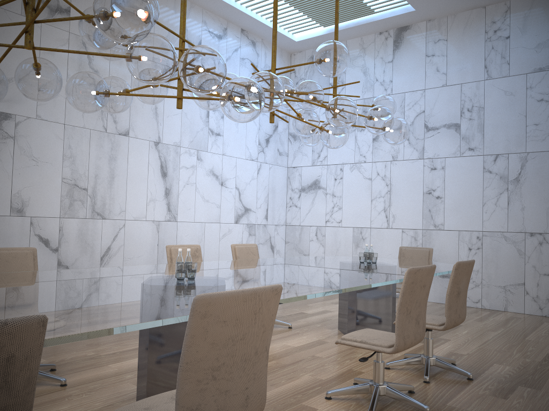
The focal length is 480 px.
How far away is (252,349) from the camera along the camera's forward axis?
6.25 ft

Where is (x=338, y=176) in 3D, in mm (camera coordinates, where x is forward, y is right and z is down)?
(9475, 1277, -582)

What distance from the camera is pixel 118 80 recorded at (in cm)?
356

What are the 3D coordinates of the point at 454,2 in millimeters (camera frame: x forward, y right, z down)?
(7822, 2968, -3339)

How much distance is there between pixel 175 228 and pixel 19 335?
22.2ft

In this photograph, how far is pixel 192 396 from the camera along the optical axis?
168 cm

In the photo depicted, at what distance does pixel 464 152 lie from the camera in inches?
315

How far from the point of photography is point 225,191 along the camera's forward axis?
28.7 feet

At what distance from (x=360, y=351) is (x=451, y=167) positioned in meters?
4.50

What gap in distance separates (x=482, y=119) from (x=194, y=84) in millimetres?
6451

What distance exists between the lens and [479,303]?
7.72 meters

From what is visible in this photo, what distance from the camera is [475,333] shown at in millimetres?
5814

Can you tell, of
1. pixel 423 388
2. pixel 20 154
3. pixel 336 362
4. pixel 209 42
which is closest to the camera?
pixel 423 388

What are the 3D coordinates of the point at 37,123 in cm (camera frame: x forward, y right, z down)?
(606, -302, -104)

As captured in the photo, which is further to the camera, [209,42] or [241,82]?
[209,42]

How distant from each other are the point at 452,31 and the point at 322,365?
21.4 ft

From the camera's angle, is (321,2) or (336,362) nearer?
(336,362)

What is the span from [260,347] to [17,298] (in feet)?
4.24

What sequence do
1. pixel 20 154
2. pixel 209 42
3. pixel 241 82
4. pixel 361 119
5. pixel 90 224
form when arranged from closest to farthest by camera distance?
pixel 241 82 → pixel 20 154 → pixel 90 224 → pixel 209 42 → pixel 361 119

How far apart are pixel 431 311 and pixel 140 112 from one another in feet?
17.7

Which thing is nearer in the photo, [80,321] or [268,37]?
[80,321]

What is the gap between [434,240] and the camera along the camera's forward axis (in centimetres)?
823

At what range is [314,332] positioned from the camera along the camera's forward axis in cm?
556
